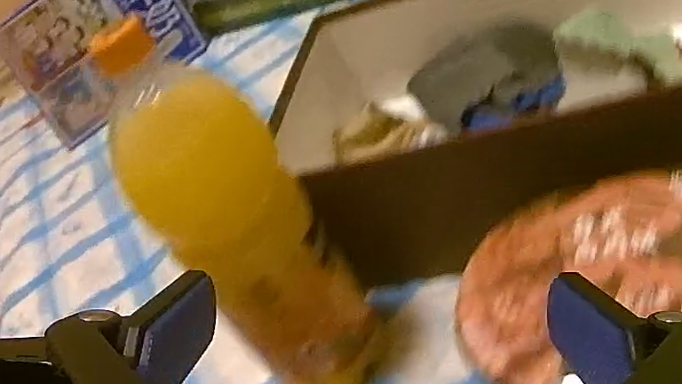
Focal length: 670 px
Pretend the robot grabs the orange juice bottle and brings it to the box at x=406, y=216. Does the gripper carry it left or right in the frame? right
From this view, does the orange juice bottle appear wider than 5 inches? no
